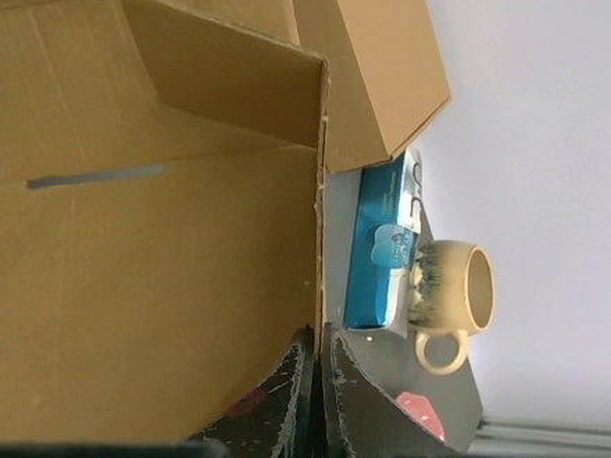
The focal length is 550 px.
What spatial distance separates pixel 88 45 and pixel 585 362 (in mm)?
690

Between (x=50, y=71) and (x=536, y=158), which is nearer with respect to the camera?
(x=50, y=71)

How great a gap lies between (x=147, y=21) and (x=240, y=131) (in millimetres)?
49

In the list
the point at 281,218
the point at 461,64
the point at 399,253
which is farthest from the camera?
the point at 461,64

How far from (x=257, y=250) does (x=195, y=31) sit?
0.236 feet

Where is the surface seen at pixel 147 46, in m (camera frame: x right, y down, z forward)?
(-0.049, -0.056, 0.174)

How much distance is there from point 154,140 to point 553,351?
2.133 feet

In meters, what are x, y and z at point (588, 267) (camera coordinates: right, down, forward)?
(0.333, 0.045, 0.620)

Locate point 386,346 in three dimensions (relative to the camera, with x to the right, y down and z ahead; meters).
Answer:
(0.083, 0.120, 0.546)

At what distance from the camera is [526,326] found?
69.4 cm

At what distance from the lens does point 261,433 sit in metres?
0.08

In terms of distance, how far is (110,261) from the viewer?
196 millimetres

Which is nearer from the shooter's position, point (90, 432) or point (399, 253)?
point (90, 432)

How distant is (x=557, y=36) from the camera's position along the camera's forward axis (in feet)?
1.76

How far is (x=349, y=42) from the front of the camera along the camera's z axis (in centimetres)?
43.4

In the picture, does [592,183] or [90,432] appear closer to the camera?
[90,432]

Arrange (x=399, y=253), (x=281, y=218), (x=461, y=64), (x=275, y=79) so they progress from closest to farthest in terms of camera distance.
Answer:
(x=275, y=79) < (x=281, y=218) < (x=399, y=253) < (x=461, y=64)

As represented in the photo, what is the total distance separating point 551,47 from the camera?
1.784ft

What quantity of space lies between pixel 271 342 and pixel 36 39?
131 mm

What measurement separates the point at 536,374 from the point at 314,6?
1.842 ft

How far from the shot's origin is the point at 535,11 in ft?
1.77

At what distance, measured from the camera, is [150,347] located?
0.19m

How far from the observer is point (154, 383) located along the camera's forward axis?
182mm
